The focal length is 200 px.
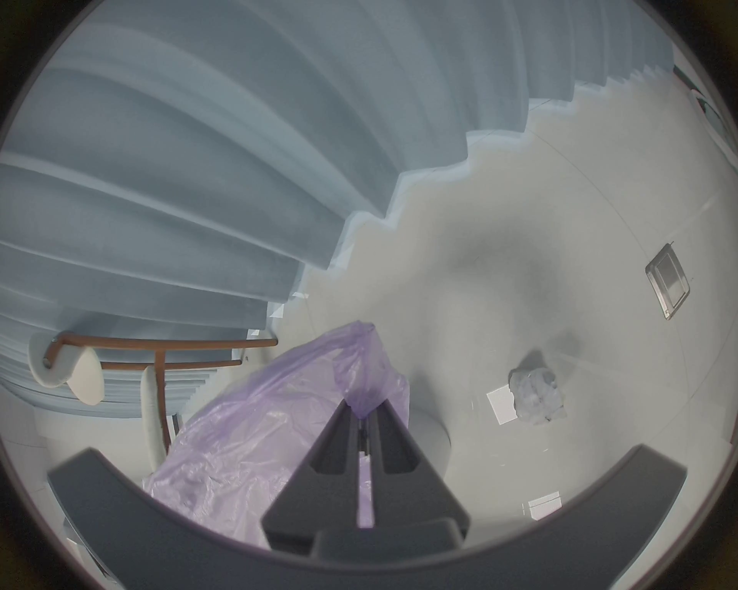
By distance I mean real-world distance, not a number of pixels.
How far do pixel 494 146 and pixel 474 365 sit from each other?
507 mm

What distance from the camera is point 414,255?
444mm

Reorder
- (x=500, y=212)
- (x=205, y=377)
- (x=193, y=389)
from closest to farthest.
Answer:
(x=500, y=212)
(x=205, y=377)
(x=193, y=389)

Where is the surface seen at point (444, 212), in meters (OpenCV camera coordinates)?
(0.174, -0.190, 0.418)

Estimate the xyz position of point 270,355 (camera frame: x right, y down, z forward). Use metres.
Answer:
(-0.377, 0.230, 0.704)

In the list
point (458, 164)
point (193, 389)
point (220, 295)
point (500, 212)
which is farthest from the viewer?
point (193, 389)

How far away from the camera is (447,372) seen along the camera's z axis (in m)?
0.367

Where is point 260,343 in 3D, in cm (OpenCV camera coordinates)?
(-37.2, 16.5, 62.7)

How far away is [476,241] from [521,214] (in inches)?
4.40

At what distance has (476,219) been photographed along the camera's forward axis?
37.6cm

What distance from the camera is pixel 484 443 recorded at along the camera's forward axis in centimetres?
29.8

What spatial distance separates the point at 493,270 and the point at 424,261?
0.486 ft

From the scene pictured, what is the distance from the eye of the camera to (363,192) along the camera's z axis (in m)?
0.379

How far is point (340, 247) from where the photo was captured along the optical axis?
0.564m

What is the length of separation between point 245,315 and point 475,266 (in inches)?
27.40

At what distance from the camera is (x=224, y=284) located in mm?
442

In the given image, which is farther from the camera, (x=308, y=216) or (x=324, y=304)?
(x=324, y=304)

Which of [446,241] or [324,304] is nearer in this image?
[446,241]

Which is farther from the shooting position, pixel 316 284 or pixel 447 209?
pixel 316 284

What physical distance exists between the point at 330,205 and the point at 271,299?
33.1 centimetres

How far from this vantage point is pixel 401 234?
471mm

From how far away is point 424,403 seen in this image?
38.1cm

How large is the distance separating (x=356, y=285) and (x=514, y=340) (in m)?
0.383
